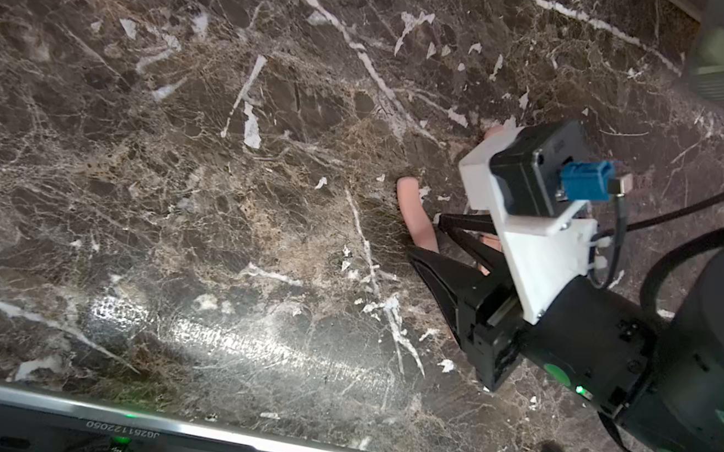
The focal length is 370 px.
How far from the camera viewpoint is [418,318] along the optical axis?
31.3 centimetres

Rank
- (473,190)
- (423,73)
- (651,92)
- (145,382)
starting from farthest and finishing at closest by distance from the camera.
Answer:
(651,92) > (423,73) > (145,382) > (473,190)

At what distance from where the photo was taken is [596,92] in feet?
1.163

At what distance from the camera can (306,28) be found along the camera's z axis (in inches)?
10.07

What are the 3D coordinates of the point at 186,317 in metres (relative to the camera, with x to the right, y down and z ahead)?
(-0.121, 0.060, 0.246)

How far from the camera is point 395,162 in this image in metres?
0.289

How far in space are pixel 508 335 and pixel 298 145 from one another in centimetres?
17.8

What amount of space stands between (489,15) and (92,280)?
0.335 metres

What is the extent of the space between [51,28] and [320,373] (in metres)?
0.265

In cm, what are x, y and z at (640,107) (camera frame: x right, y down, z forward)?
(26.9, -10.6, 37.7)

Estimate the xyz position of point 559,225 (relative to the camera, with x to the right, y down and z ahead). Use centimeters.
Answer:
(9.3, 0.0, 17.8)

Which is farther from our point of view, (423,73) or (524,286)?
(423,73)

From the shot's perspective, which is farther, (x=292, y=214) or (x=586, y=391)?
(x=292, y=214)

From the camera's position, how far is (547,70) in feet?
1.088

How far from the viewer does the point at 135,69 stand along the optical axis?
0.730 ft

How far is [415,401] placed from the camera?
32.2 cm

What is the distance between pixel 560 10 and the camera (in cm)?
32.9

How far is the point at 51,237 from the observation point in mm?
214

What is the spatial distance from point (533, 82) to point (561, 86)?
0.102 feet

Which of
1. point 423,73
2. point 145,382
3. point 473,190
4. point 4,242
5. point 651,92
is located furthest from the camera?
point 651,92

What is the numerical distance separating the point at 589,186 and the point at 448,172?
14.3 cm
